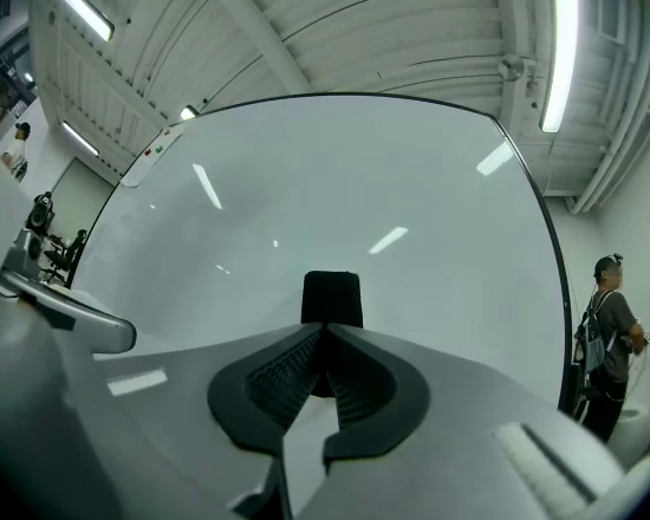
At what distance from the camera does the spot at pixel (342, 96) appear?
30.8 centimetres.
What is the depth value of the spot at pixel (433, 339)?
15.4 centimetres.
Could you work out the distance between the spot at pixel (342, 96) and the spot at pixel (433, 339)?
47.8 centimetres.
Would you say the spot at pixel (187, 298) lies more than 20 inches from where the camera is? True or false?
False.
